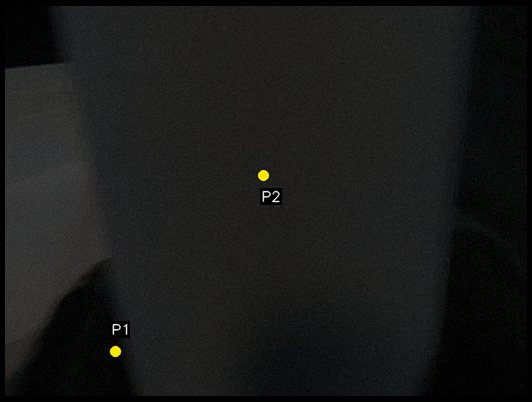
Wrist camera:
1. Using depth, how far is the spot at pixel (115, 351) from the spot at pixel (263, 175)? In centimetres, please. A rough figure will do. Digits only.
3
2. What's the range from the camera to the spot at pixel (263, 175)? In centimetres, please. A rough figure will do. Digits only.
5
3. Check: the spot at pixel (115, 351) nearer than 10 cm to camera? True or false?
true
